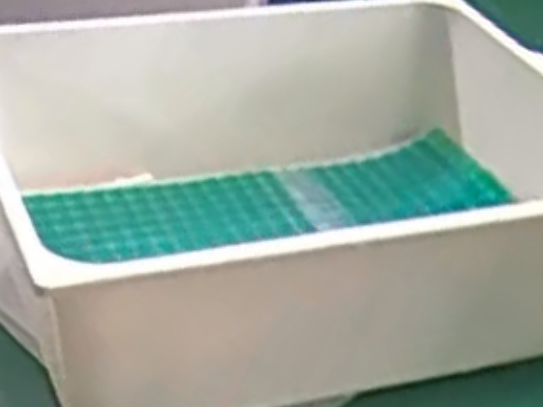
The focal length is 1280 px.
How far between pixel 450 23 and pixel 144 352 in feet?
1.219

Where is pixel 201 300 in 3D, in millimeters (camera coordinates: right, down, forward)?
(-32, 45, 593)

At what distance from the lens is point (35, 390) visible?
69.3 cm

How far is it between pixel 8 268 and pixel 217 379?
0.627ft

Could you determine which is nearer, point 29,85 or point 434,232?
point 434,232

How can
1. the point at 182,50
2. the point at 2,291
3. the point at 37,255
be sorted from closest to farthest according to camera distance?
the point at 37,255
the point at 2,291
the point at 182,50

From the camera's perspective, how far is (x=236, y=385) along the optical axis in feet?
2.045

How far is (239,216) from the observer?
2.749ft

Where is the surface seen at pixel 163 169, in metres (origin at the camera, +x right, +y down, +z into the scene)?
(-0.070, -0.022, 0.831)

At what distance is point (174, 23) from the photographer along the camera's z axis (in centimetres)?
80.8

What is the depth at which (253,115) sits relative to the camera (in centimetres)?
83.7

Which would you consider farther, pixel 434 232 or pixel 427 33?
pixel 427 33

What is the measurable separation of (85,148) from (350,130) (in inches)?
7.10

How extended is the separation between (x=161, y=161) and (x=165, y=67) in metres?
0.060

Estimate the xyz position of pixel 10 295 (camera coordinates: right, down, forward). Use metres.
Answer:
(-0.150, 0.053, 0.740)

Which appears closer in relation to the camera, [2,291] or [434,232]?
[434,232]

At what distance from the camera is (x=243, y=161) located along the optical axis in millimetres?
843

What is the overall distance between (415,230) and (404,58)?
0.297m

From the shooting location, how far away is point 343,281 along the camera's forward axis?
1.999 ft

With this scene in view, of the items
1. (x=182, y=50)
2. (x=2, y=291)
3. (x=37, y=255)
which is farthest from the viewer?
(x=182, y=50)

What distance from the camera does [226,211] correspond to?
84.2 centimetres

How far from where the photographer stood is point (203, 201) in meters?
0.839

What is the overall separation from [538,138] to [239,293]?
0.985ft
